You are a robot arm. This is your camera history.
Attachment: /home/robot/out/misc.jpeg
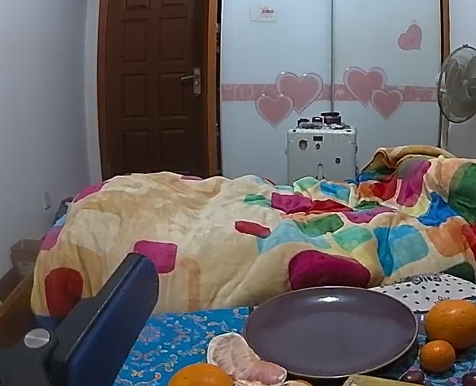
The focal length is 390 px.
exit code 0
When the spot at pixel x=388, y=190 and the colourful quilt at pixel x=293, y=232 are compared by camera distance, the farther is the spot at pixel x=388, y=190.
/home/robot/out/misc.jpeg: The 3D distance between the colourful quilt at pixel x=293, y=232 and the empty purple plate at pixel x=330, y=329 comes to 35 centimetres.
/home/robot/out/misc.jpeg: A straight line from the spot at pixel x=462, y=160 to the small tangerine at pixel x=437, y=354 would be 75 centimetres long.
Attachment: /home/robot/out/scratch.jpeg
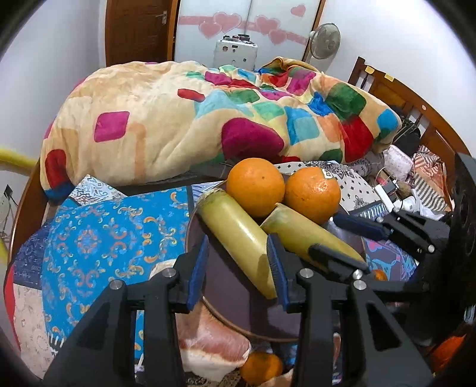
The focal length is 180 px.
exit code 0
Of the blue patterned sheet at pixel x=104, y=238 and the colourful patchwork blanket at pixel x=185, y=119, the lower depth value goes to the blue patterned sheet.
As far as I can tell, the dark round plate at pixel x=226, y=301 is 13 centimetres from the camera.
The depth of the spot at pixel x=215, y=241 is 17 centimetres.
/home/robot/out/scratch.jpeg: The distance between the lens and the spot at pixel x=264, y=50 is 150 centimetres.
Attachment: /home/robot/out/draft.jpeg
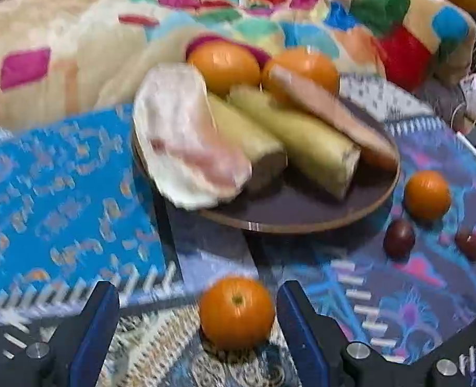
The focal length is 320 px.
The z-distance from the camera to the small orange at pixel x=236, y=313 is 12 centimetres.
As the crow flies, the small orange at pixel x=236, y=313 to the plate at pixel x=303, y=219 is 7 centimetres.
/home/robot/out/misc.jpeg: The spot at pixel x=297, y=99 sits 224 centimetres from the camera.
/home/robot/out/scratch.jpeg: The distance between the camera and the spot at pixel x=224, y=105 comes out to 38 centimetres.
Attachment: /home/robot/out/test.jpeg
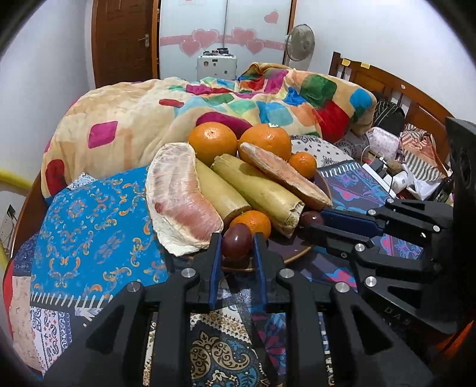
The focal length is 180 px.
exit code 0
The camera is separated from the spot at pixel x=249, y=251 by 11 centimetres.
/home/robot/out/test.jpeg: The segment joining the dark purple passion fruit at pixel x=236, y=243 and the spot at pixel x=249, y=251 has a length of 1 centimetre.
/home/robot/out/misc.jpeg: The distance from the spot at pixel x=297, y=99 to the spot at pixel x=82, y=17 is 174 centimetres.
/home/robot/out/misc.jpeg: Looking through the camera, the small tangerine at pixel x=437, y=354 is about 32 centimetres away.
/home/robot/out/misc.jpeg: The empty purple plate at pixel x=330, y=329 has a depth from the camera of 43 centimetres.
